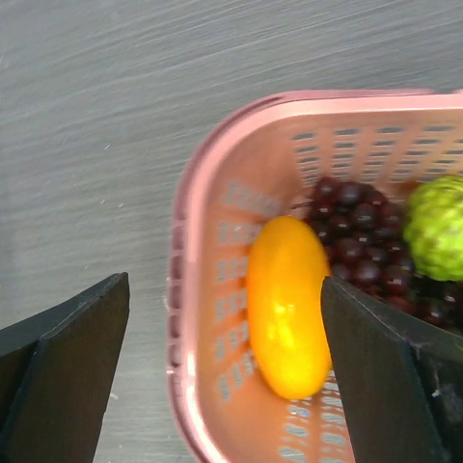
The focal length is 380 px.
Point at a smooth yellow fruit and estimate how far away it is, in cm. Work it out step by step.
Position in the image: (288, 269)
Opposite edges: (287, 217), (289, 398)
Size in pixels = √((289 - 287)² + (398 - 217)²) = 181 px
Real size ≈ 11.8 cm
Distance = focal length · real size / size in pixels = 380 · 11.8 / 181 = 24.8 cm
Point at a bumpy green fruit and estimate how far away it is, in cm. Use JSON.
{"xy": [462, 226], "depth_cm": 23.7}
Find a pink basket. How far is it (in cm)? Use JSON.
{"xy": [394, 139], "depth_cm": 20.6}
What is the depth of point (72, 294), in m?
0.404
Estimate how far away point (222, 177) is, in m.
0.192
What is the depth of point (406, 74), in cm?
32.3
